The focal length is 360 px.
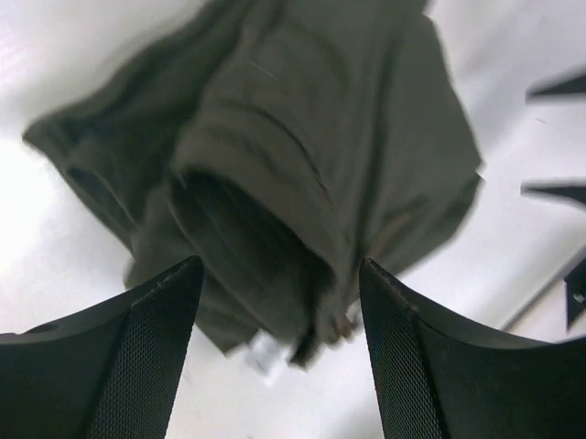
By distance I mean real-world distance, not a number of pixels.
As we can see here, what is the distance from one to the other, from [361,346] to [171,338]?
0.27m

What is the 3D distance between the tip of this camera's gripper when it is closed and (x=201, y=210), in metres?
0.06

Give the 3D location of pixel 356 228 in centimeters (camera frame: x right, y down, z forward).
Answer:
(4.1, 0.3, 23.5)

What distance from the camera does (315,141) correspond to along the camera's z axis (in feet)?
0.61

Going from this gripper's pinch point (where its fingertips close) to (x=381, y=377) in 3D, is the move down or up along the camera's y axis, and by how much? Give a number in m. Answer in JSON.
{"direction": "down", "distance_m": 0.030}

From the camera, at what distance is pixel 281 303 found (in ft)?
0.69

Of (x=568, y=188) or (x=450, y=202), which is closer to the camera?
(x=568, y=188)

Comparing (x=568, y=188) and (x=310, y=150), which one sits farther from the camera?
(x=568, y=188)

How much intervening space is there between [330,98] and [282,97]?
0.03m

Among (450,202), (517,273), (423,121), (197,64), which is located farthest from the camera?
(517,273)

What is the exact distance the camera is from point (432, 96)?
23.0cm

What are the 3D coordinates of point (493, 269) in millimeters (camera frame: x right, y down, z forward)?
(230, 54, 411)

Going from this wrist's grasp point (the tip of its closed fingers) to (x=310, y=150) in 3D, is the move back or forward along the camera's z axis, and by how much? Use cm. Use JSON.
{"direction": "forward", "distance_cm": 3.5}

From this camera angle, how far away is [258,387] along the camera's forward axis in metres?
0.30

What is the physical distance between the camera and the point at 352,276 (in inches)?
9.64

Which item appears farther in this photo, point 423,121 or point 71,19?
point 423,121

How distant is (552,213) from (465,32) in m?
0.27

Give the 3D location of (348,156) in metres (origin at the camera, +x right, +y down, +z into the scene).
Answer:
(0.031, -0.037, 0.203)

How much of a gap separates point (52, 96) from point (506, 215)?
1.366 ft

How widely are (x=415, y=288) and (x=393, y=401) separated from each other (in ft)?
0.90

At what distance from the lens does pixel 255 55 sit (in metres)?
0.18

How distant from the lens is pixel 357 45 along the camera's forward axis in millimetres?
191

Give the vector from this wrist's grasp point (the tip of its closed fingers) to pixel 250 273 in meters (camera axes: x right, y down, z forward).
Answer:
(-0.017, 0.011, 0.049)

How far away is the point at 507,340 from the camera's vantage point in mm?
67

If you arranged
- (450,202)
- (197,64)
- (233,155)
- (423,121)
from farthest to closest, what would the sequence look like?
1. (450,202)
2. (423,121)
3. (197,64)
4. (233,155)

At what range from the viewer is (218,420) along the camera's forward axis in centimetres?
29.1

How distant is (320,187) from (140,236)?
100 millimetres
